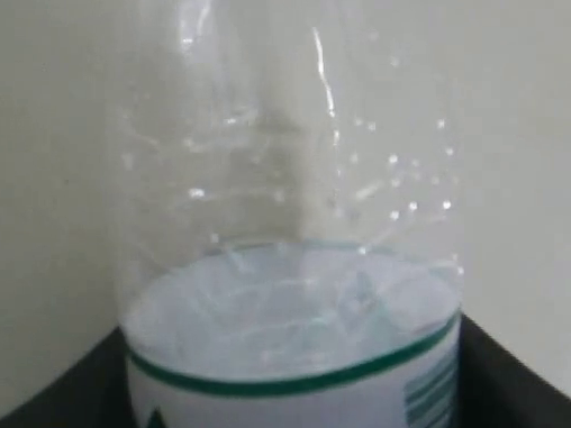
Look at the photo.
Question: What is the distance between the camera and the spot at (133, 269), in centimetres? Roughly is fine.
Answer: About 13 cm.

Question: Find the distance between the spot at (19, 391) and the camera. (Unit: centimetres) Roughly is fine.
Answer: About 13 cm.

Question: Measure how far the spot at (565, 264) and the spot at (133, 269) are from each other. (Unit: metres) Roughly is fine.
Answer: About 0.11 m.

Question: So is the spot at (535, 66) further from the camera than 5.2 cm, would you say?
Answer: Yep.

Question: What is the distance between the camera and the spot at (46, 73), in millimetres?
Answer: About 115 mm.

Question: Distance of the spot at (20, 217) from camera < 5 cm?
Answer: Nope.

